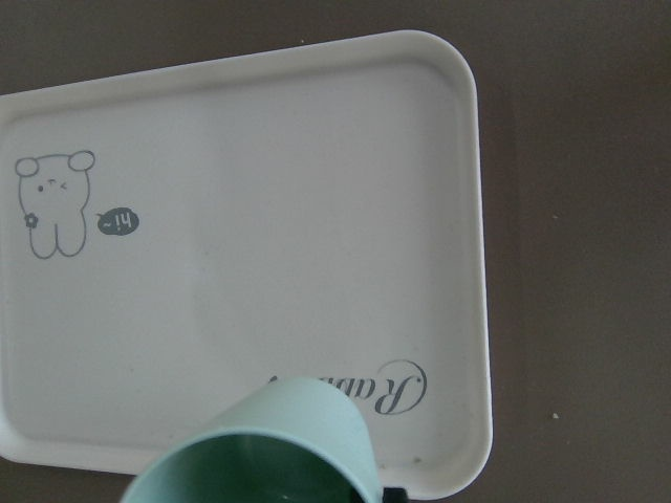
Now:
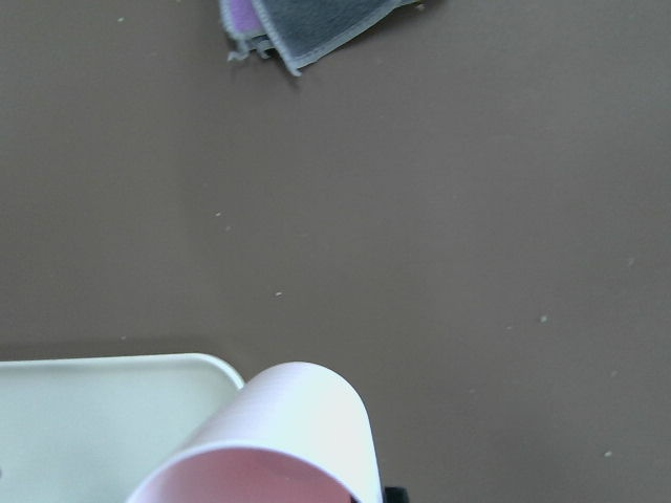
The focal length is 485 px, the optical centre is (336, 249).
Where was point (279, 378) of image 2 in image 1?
moved
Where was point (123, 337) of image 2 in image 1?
[304, 41]
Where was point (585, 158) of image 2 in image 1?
out of view
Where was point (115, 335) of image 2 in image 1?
[295, 39]
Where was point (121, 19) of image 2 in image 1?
out of view
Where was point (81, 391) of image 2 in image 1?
[248, 112]
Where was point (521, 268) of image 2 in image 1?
out of view
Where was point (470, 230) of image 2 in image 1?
out of view
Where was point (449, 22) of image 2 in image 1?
out of view
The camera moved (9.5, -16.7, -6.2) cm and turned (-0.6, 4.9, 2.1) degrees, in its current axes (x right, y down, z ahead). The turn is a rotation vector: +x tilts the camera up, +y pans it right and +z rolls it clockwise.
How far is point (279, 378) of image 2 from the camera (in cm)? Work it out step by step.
Same point in image 1: it moved, so can't triangulate
Depth by eye ≈ 18.6 cm
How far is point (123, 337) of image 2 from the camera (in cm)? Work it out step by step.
Same point in image 1: (304, 41)
Lens distortion: small
Without the rotation = (304, 41) rotated by (0.6, -4.9, -2.1) degrees = (254, 35)
Disparity in y = 35 − 337 = -302 px
Pixels from centre = 35 − 249 = -214 px
Depth = (focal length × move down − pixels from centre × move ahead) / disparity = (485 × (-16.7) − (-214) × (-6.2)) / (-302) = (-8099.5 − 1326.8) / (-302) = -9426.3 / (-302) = 31.2 cm
